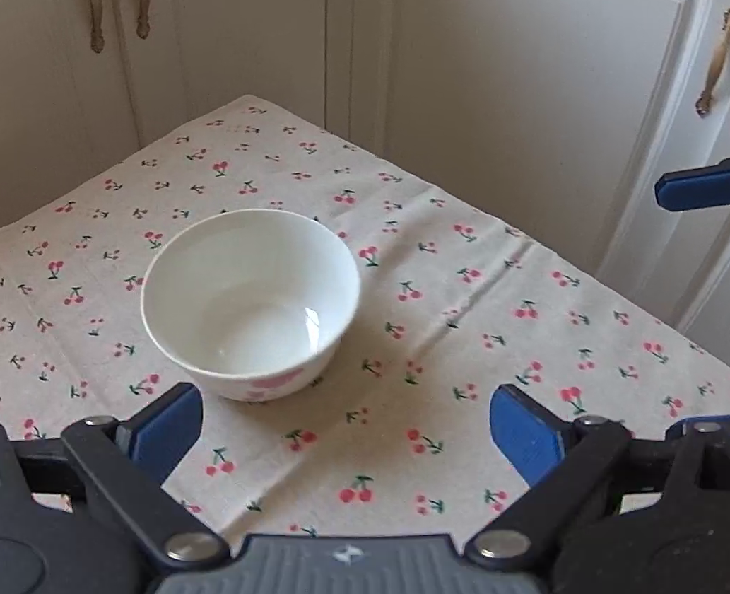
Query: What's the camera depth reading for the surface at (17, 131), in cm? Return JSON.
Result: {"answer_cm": 51.0}
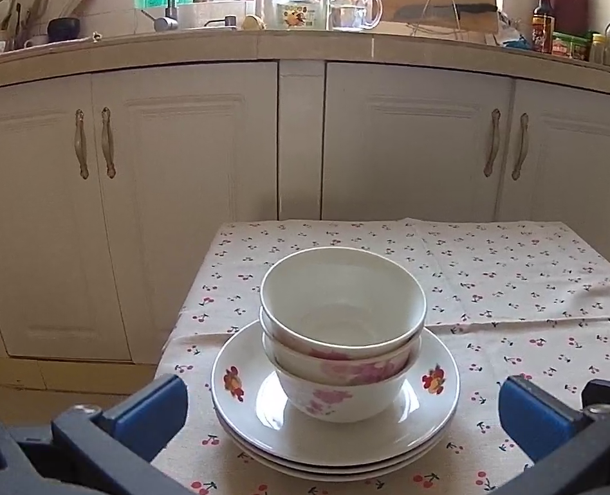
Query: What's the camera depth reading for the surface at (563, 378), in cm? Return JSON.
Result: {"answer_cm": 38.3}
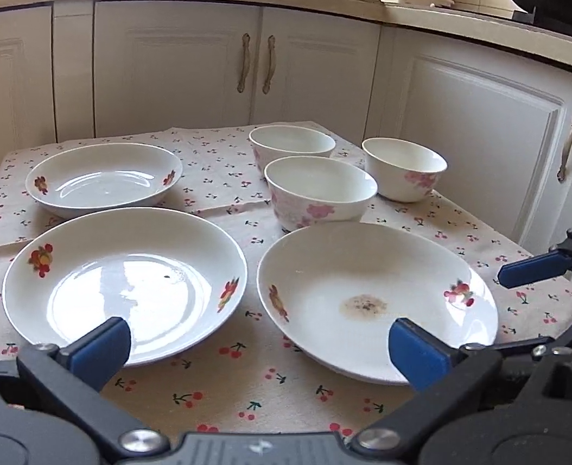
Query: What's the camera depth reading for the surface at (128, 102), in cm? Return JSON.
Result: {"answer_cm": 80.6}
